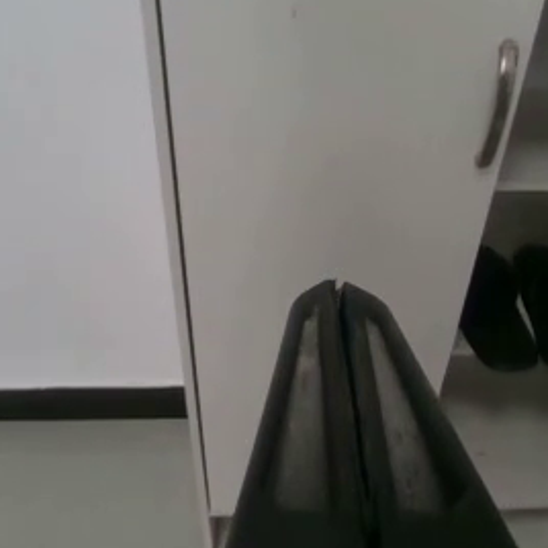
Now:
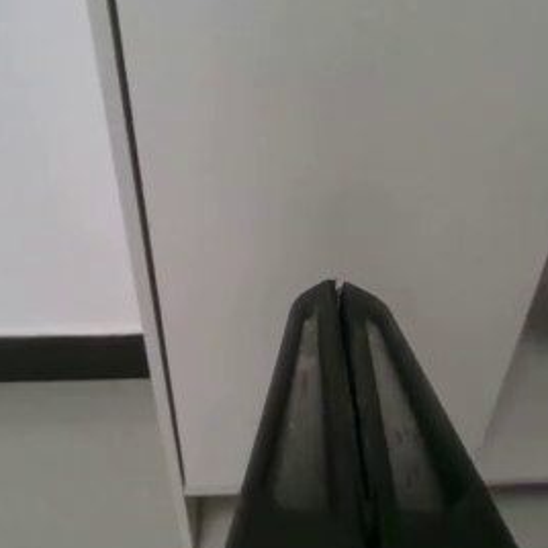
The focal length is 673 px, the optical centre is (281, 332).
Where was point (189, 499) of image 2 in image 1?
[212, 520]
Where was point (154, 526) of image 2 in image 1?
[184, 535]
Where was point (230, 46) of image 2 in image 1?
[256, 284]
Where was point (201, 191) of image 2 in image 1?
[236, 349]
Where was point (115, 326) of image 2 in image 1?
[154, 381]
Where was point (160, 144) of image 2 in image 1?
[214, 328]
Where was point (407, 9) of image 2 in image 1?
[354, 266]
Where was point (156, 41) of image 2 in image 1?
[216, 283]
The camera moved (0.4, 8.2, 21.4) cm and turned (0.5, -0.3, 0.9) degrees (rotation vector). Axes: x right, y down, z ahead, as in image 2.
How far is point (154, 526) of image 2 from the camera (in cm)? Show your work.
In image 1: (184, 535)
Lens distortion: small
Without the rotation = (184, 535) rotated by (-0.5, 0.3, -0.9) degrees = (191, 543)
Shift in x = 191 - 154 = 37 px
Pixels from centre = 191 - 281 = -90 px
Depth = (focal length * move right - pixels from centre * move ahead) / shift = (673 * 0.4 - (-90) * 21.4) / 37 = (269.2 - (-1926)) / 37 = 2195.2 / 37 = 59.3 cm
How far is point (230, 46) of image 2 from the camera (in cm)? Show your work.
In image 1: (256, 284)
Lens distortion: small
Without the rotation = (256, 284) rotated by (-0.5, 0.3, -0.9) degrees = (259, 290)
Shift in y = 290 - 46 = 244 px
Pixels from centre = 290 - 332 = -42 px
Depth = (focal length * move down - pixels from centre * move ahead) / shift = (673 * 8.2 - (-42) * 21.4) / 244 = (5518.6 - (-898.8)) / 244 = 6417.4 / 244 = 26.3 cm
